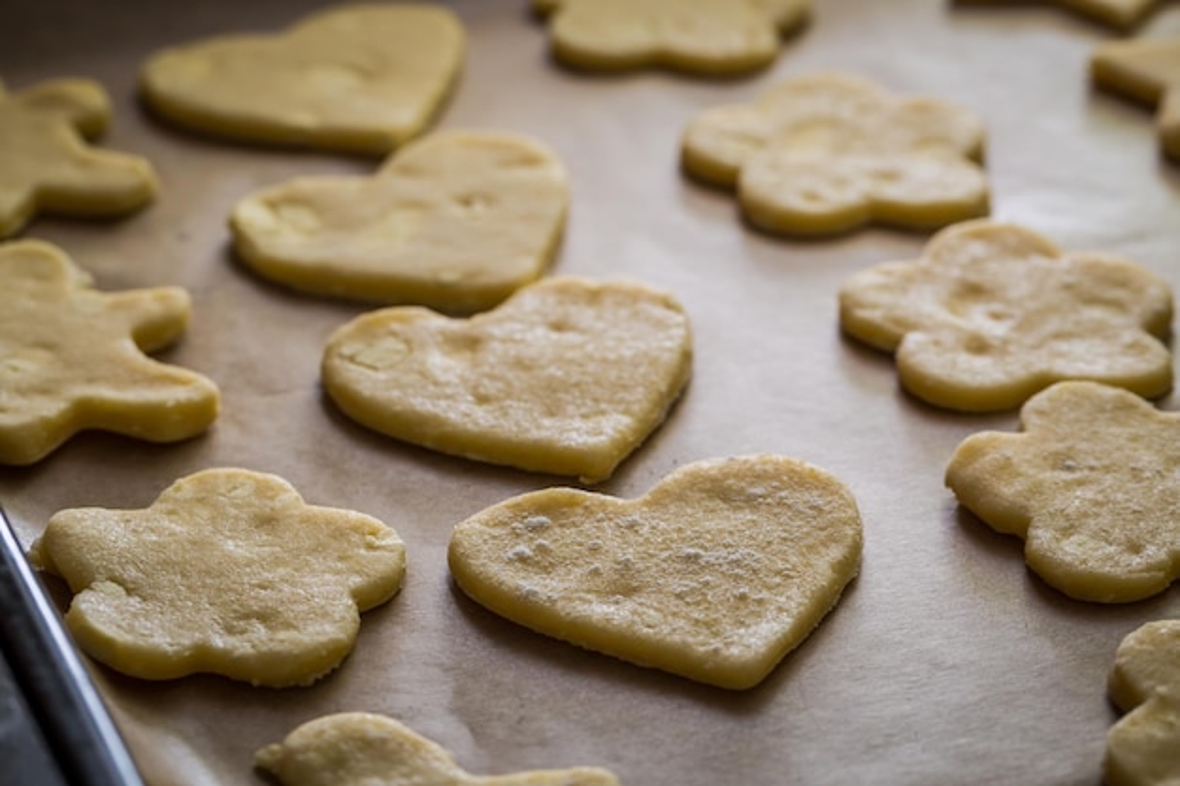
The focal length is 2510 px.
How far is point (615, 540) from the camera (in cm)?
38.7
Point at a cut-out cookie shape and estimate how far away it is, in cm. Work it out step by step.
Position in the image: (671, 566)
Edge pixels: (453, 573), (860, 555)
Size in pixels = √((860 − 453)² + (573 − 555)²) = 407 px
Physical size ≈ 6.2 cm
Distance = focal length × physical size / size in pixels = 2510 × 6.2 / 407 = 38.2 cm
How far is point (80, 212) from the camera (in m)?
0.48
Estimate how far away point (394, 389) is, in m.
0.42
